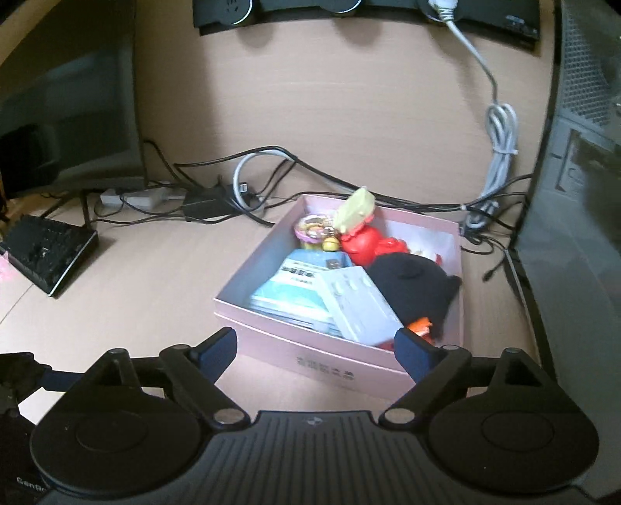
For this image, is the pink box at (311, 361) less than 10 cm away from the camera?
No.
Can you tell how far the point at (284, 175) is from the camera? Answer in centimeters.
44.9 cm.
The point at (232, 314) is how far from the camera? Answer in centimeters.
Roughly 22.0 cm.
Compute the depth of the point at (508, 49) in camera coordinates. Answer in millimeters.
About 231 mm from the camera.
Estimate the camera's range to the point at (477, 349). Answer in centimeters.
Its depth is about 24.6 cm.
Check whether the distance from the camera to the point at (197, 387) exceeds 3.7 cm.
Yes.
